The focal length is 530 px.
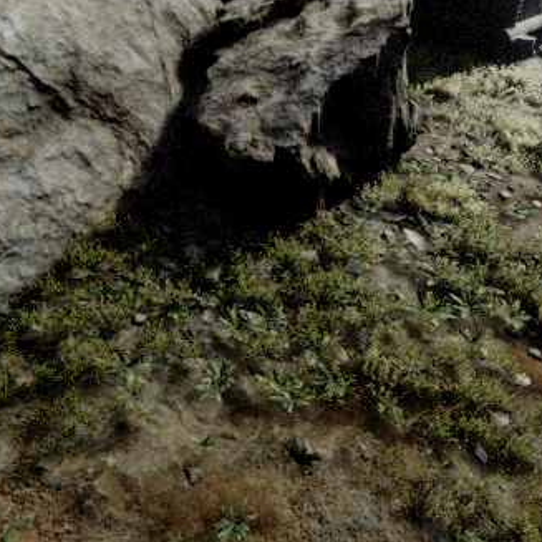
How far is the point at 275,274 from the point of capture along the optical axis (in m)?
3.87

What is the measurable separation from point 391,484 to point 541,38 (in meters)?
10.4

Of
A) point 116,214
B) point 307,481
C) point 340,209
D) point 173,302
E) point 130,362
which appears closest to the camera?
point 307,481

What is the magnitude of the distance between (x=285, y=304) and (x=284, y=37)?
8.15ft

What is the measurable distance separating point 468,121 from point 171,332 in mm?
5113

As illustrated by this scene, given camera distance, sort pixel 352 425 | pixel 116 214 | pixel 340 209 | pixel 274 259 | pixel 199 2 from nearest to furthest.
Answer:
pixel 352 425 < pixel 274 259 < pixel 116 214 < pixel 340 209 < pixel 199 2

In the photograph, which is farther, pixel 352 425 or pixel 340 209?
pixel 340 209

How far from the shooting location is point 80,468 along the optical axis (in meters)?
2.62

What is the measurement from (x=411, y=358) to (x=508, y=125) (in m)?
4.38

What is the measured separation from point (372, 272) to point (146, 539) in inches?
86.8

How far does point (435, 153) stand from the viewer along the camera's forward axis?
229 inches

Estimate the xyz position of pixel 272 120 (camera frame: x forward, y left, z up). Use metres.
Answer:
(4.10, -0.05, 1.09)

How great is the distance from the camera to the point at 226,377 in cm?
306

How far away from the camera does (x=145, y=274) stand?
3627mm

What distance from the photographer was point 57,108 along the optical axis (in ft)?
13.5

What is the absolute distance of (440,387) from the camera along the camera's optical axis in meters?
3.06

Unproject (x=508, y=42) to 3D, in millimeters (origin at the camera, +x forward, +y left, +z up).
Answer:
(8209, -3712, 3523)

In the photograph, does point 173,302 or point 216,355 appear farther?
point 173,302

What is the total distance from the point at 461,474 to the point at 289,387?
3.53 feet

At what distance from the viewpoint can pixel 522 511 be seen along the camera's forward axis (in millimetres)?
2326

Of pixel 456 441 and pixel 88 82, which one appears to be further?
pixel 88 82

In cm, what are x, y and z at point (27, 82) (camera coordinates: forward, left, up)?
(395, 155, 121)

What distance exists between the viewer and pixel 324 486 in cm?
258
